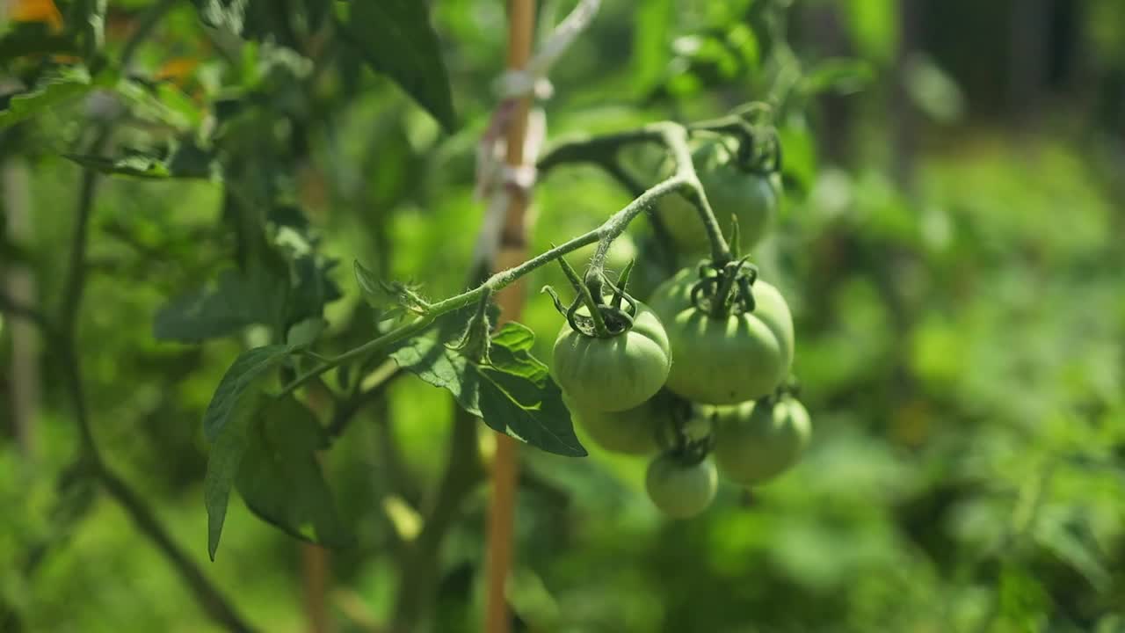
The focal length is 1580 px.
### How far does the camera sit from the tomato calyx at (598, 303)? Use millimetres. Just the number.
552

### How far does the camera sit from the cluster of green tomatoes? Use millimetres. Just the number.
583

### How far does the camera sit from the green tomato at (724, 344)? Use millimetres. Just the number.
578

### The length of the cluster of green tomatoes is what? Use millimetres. Just the number.
141

### Tell me how wide the green tomato at (724, 344) is. Use millimetres. Just the number.
55

### Could you tell me whether the cluster of green tomatoes would fit into a gap 37 millimetres wide?
Nope.

### How wide is the tomato calyx at (598, 303), so I know how far to open the claw? Use millimetres. Just the number.
33

